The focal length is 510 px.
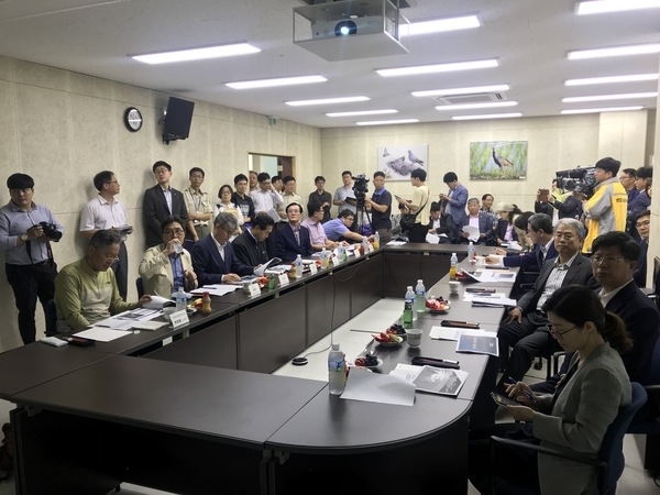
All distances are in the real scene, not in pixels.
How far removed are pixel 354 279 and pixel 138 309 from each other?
273cm

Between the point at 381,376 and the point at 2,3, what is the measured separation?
3.15m

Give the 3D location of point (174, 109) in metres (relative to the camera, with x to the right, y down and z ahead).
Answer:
(-1.88, -1.67, 6.10)

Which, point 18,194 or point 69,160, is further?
point 69,160

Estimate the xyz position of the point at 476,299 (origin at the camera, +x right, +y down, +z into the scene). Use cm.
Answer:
(101, 36, 346)

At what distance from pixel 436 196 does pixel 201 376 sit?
8642mm

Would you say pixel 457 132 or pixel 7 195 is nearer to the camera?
pixel 7 195

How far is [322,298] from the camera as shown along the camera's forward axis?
4629 millimetres

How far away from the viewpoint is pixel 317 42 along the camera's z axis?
9.91ft

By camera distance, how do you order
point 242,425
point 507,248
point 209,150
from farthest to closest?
point 209,150
point 507,248
point 242,425

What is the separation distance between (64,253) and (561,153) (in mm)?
8190

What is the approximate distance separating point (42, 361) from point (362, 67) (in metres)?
3.98

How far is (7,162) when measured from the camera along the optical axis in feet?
14.5

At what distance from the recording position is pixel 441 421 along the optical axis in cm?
167

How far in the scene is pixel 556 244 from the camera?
11.1ft

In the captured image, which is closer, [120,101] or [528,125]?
[120,101]

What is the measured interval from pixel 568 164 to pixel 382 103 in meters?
3.98

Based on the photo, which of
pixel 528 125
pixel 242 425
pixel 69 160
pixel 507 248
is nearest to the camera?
pixel 242 425

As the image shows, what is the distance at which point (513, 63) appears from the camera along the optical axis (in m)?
4.93

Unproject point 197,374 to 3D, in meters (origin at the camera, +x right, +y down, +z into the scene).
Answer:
(-0.55, 0.53, 2.10)

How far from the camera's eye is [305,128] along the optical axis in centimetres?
1004

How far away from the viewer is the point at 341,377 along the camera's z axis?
191 centimetres

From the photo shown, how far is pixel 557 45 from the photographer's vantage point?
4.29m
